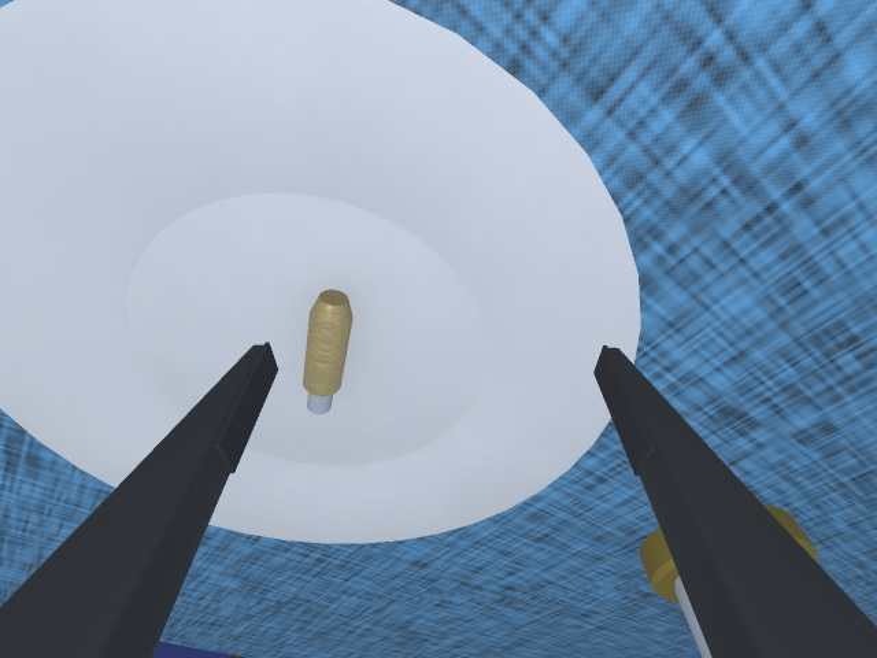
[request] Looking down from my wrist, is the plate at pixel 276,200 off to my left? True or false?
[reply] true
[request] Should you shift left or right to be lined up with the plug?
[reply] left
[request] my fingertips and the spot at pixel 293,132: how far apart, in inches?
[reply] 2.6
[request] Tell me whether the jaws would still fall short of the plug once pushed 2 inches along their axis. True or false?
[reply] false
